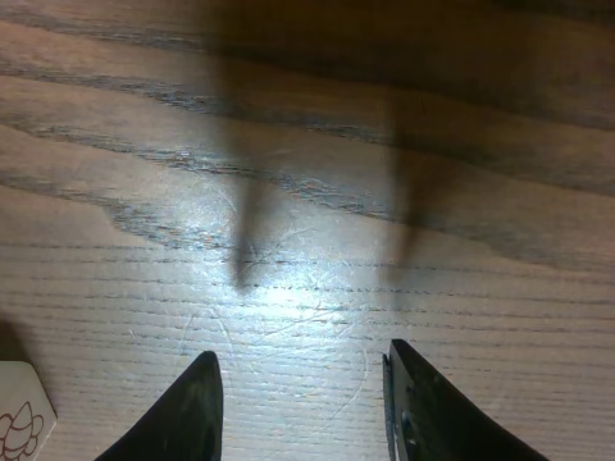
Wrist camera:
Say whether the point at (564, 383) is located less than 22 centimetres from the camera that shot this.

yes

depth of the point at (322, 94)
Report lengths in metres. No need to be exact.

The depth is 0.08 metres.

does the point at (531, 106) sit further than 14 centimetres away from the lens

no

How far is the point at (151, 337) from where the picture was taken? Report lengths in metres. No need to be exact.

I'd estimate 0.12 metres.

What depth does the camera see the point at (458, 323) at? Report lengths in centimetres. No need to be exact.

That's 11 centimetres.

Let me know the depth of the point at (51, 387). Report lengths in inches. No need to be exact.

5 inches or so.

